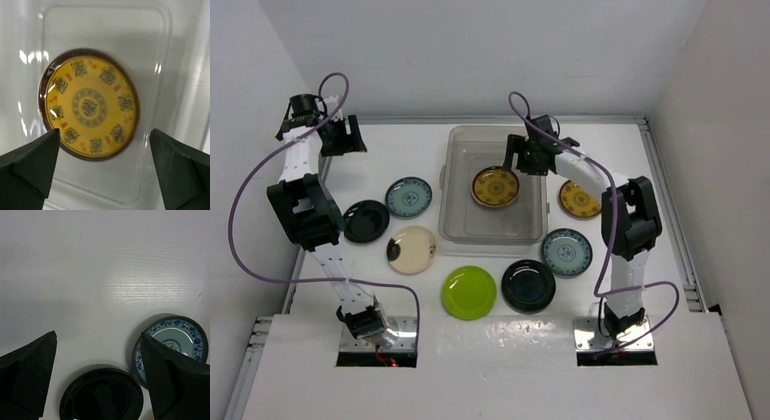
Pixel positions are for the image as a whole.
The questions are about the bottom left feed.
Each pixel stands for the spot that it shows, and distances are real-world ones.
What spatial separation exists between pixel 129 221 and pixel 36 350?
0.798 ft

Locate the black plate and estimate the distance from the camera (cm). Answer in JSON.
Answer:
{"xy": [101, 395], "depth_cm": 30.1}

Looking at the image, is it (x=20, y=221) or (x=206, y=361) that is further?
(x=206, y=361)

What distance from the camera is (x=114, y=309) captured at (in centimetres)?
28.5

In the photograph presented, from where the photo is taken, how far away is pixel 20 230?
24.0 cm

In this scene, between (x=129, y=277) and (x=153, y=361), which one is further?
(x=129, y=277)

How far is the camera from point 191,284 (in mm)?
300

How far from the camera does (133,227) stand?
0.265 meters

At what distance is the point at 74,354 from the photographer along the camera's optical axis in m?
0.289

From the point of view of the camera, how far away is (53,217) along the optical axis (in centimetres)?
24.4

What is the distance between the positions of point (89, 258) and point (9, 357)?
207mm

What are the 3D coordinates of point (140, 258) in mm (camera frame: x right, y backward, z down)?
(57, -277, -91)

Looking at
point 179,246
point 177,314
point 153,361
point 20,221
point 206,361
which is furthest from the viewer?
point 206,361

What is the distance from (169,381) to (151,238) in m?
0.250

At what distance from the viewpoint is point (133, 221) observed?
264mm

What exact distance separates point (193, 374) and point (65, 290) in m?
0.233

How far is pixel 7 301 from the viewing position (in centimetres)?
25.5

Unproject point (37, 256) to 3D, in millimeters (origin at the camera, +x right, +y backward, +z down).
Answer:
(-98, -250, -85)
